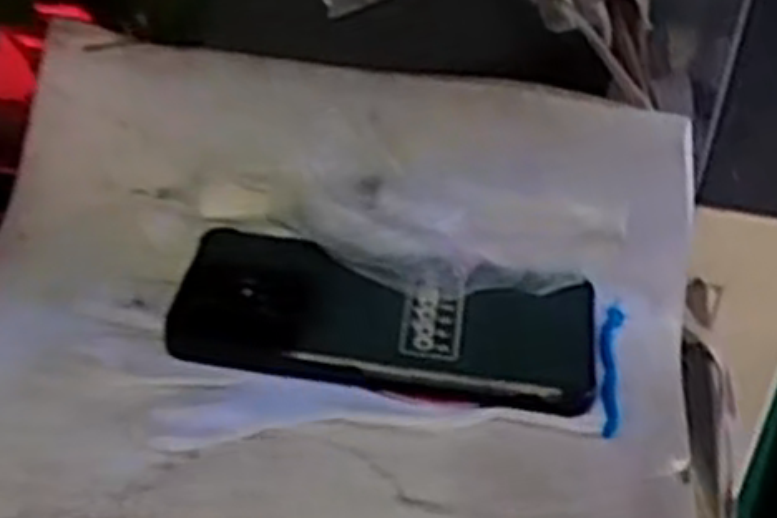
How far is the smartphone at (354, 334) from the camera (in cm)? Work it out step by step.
Opposite edges: (177, 290), (595, 353)
Real size across the view ≈ 16.7 cm
Size in the image = √((595 - 177)² + (353 - 290)²) = 423 px
Focal length ≈ 1210 px
Distance from the camera = focal length · real size / size in the image = 1210 · 16.7 / 423 = 47.8 cm
